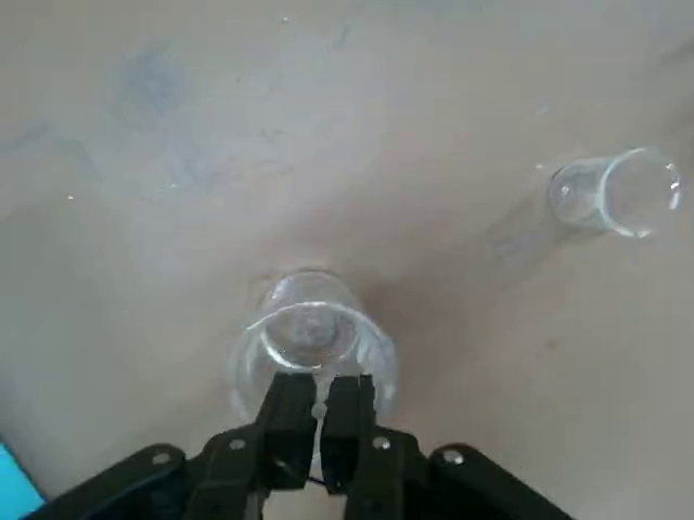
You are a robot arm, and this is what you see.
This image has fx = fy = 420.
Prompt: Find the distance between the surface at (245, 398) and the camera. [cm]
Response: 29.5 centimetres.

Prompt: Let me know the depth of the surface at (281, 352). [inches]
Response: 11.5 inches.

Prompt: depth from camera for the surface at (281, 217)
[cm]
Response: 27.9 centimetres.

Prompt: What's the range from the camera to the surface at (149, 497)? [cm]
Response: 9.0 centimetres.

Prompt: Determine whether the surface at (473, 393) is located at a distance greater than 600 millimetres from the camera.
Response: No.

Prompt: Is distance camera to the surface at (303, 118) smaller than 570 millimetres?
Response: Yes.

